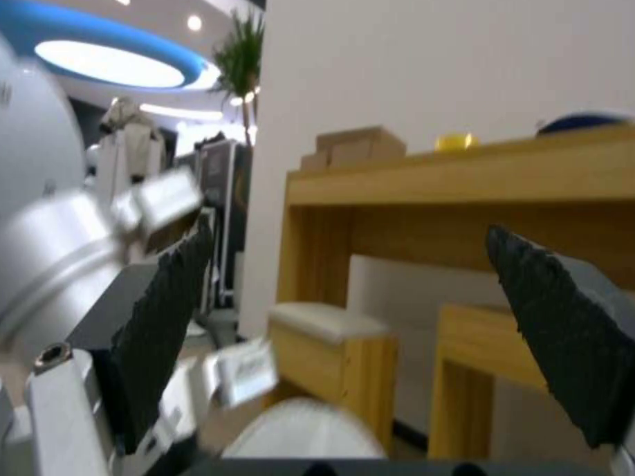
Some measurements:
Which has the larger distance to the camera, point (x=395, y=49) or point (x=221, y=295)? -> point (x=221, y=295)
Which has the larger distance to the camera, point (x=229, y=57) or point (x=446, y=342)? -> point (x=229, y=57)
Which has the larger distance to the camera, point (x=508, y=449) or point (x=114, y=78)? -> point (x=114, y=78)
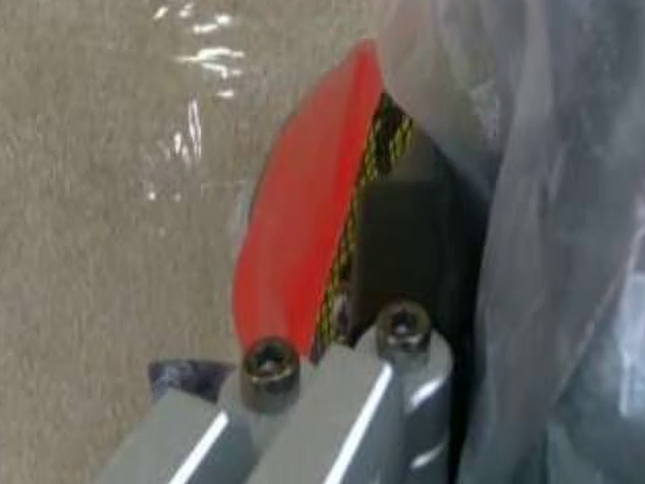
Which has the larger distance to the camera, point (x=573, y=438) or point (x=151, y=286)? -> point (x=151, y=286)
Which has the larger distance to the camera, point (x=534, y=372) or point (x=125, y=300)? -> point (x=125, y=300)
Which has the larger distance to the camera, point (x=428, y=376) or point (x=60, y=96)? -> point (x=60, y=96)
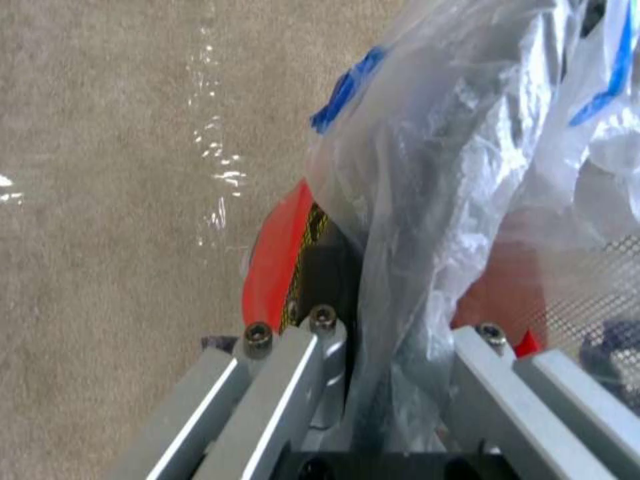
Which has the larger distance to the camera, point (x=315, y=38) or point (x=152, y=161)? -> point (x=315, y=38)
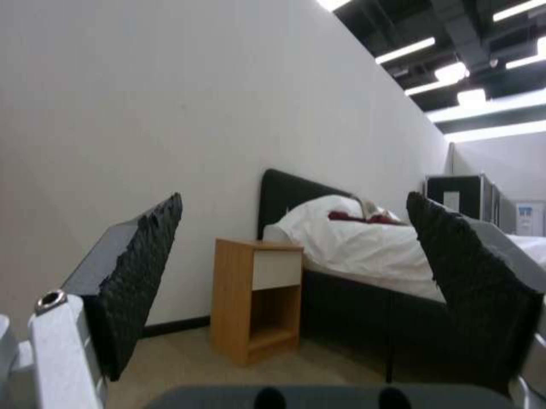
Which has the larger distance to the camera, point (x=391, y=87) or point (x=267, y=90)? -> point (x=391, y=87)
